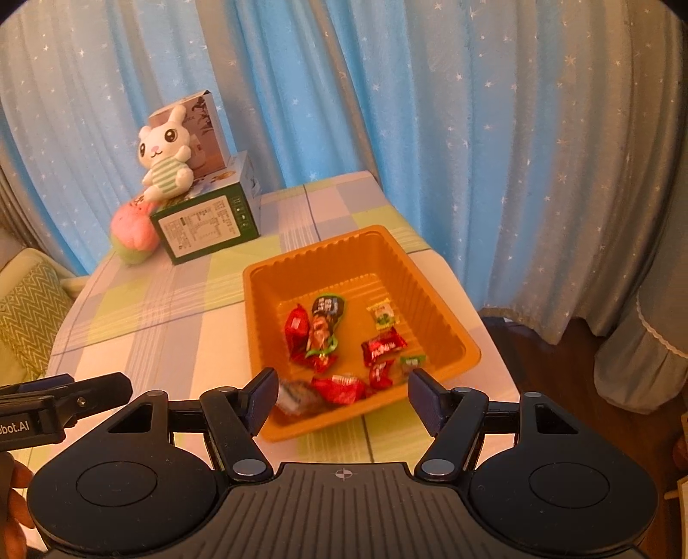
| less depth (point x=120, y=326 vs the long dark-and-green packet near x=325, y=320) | the long dark-and-green packet near x=325, y=320 |
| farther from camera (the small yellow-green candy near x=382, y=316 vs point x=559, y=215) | point x=559, y=215 |
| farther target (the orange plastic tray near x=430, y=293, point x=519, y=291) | point x=519, y=291 |
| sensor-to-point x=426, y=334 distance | 36cm |
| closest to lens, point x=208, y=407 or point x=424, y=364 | point x=208, y=407 |
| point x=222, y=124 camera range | 71cm |
